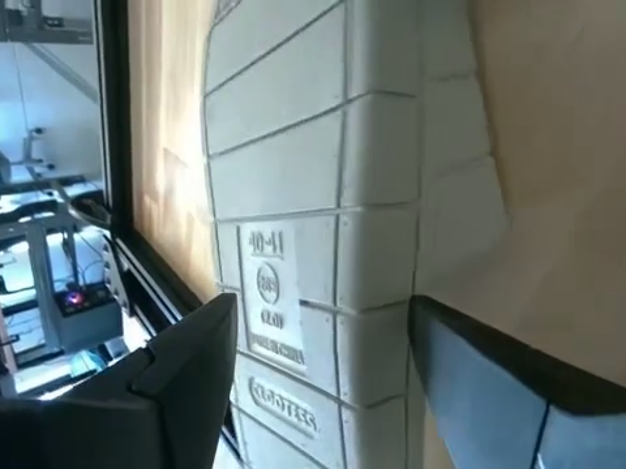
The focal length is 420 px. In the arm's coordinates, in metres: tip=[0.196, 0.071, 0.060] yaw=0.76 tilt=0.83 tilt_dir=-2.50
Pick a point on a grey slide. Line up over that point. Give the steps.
Grey slide: at (321, 235)
Going straight down, the gripper lands at: (324, 312)
Offset right in the image ~ -0.001 m
Offset up in the image ~ 0.020 m
Image right, in the arm's axes = (cos(yaw), sin(yaw)) = (cos(0.76), sin(0.76)) = (0.725, 0.689)
Image up, in the arm's axes = (-sin(yaw), cos(yaw)) = (-0.689, 0.725)
Move = offset right * image right + offset up * image up = -0.001 * (0.725, 0.689) + 0.020 * (-0.689, 0.725) = (-0.015, 0.014) m
Target = tip + move = (0.196, 0.071) + (-0.015, 0.014) = (0.181, 0.085) m
Length of the move = sqrt((-0.015)**2 + 0.014**2) = 0.021 m
Lined up before moving (within 0.02 m)? 0.021 >= 0.02, so no
